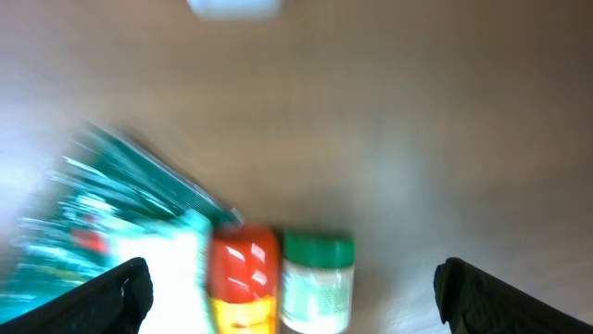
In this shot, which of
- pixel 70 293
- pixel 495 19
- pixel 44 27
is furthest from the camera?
pixel 495 19

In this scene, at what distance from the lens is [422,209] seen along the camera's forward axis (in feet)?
1.158

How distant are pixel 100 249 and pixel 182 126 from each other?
127 mm

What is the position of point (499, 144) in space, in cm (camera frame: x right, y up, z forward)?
(26.2, 3.1, 38.5)

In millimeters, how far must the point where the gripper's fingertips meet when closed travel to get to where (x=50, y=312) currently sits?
60

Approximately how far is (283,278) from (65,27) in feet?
0.927

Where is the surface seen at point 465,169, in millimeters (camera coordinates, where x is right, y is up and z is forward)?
(208, -2, 370)

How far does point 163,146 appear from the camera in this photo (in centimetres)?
27.2

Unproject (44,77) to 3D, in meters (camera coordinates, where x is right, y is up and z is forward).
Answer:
(-0.209, 0.075, 0.246)

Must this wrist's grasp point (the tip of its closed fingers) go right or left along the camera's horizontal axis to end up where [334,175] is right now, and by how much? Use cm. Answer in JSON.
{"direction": "right", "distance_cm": 4.1}

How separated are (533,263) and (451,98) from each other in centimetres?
25.6

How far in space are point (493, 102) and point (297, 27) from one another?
10.55 inches

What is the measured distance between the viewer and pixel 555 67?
0.412 metres

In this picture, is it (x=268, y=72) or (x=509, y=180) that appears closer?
(x=268, y=72)

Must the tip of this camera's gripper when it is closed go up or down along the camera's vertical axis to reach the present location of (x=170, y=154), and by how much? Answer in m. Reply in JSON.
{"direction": "up", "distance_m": 0.046}

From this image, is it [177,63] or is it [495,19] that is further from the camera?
[495,19]

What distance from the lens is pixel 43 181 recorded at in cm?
24.7

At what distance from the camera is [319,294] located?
252 mm

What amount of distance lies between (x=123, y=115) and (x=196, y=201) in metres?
0.099

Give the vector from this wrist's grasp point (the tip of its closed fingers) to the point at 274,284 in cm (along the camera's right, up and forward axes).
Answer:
(-1.8, -6.6, 16.2)

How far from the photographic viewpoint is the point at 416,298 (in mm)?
352

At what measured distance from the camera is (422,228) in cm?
35.3

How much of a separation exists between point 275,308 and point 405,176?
0.200 meters

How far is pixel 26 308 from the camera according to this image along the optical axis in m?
0.244

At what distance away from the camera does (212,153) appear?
0.934ft

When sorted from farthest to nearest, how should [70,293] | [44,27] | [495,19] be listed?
[495,19] > [44,27] > [70,293]

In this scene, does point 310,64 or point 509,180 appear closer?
point 310,64
